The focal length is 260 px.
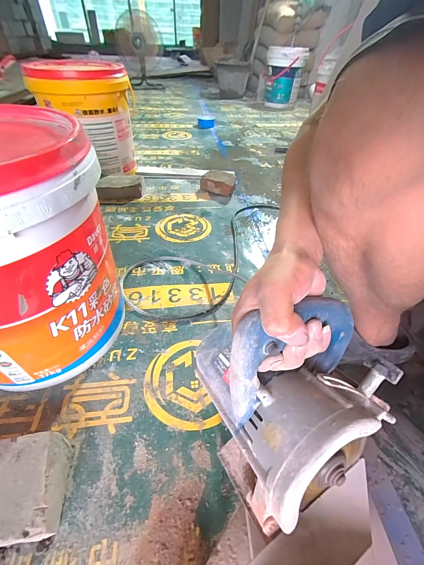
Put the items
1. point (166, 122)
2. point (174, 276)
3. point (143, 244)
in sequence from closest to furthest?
point (174, 276), point (143, 244), point (166, 122)

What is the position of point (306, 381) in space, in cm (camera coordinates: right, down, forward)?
(9.2, 9.6, 25.1)

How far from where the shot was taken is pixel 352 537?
0.224m

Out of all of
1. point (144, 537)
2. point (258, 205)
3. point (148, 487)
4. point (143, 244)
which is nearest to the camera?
point (144, 537)

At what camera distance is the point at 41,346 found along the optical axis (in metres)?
0.363

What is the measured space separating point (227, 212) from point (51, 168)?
0.664 m

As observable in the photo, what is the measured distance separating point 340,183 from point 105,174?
37.34 inches

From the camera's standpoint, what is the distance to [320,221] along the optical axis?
0.244m

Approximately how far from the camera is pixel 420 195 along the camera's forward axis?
180mm

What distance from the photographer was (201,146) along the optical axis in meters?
1.357

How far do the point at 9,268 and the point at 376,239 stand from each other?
0.361 metres

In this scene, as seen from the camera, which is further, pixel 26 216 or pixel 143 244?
pixel 143 244

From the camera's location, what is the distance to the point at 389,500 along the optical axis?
33.8cm

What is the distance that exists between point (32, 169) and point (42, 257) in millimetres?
97

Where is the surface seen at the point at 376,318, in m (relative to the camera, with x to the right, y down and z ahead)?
(0.244, 0.054, 0.383)

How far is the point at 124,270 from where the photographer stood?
642mm

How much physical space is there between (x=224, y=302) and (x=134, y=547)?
15.80 inches

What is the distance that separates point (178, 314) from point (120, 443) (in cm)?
25.1

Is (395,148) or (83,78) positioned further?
(83,78)

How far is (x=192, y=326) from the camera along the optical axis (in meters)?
0.530

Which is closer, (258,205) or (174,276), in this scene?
(174,276)

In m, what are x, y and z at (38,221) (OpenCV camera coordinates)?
(-0.176, -0.062, 0.262)

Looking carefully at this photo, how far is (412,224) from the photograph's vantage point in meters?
0.196
